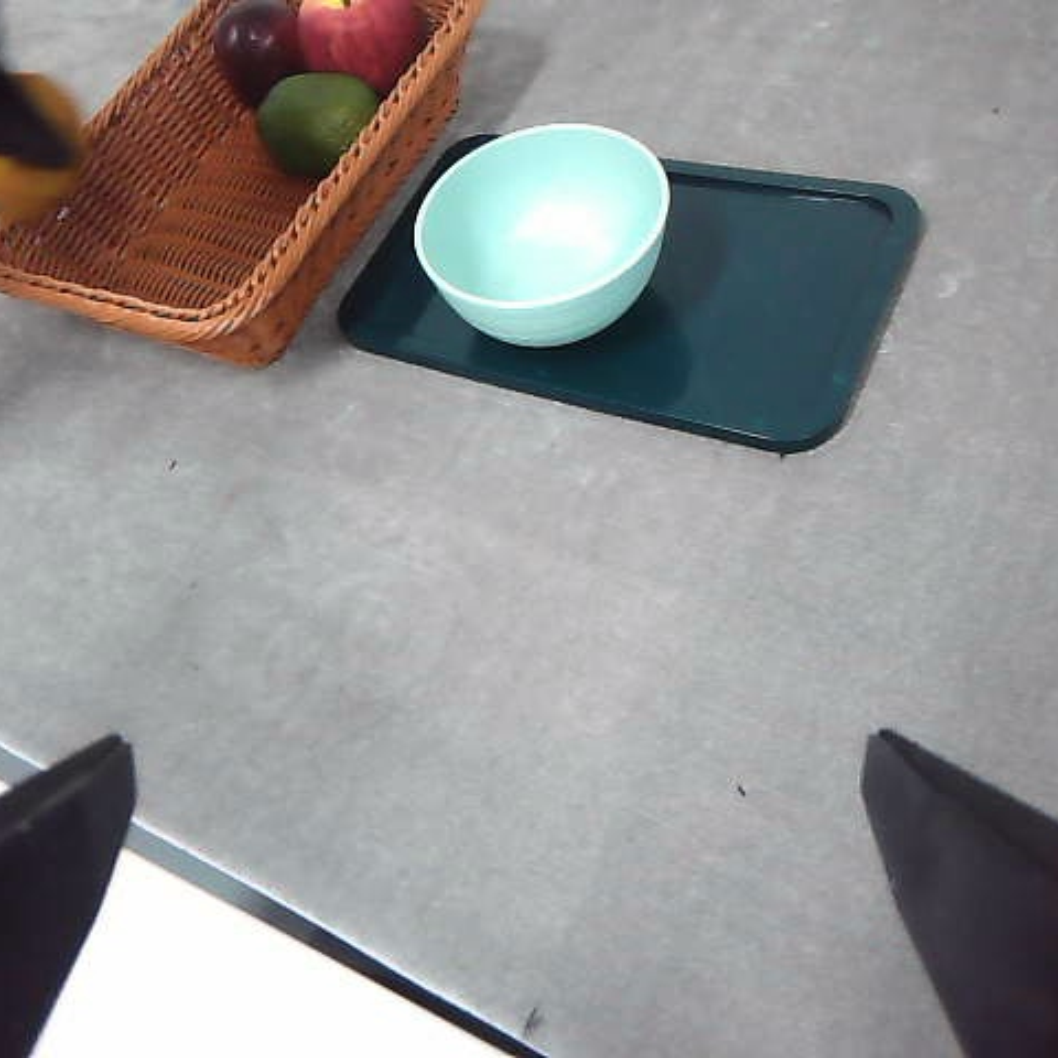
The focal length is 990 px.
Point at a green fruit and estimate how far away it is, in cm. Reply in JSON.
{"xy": [311, 115], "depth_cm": 54.7}
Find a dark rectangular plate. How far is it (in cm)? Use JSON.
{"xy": [748, 342], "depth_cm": 46.4}
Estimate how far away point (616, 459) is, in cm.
45.3
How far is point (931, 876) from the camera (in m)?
0.11
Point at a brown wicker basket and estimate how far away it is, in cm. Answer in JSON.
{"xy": [188, 243], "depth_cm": 58.9}
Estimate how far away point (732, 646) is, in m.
0.39
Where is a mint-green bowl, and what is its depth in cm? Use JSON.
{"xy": [536, 236], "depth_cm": 51.8}
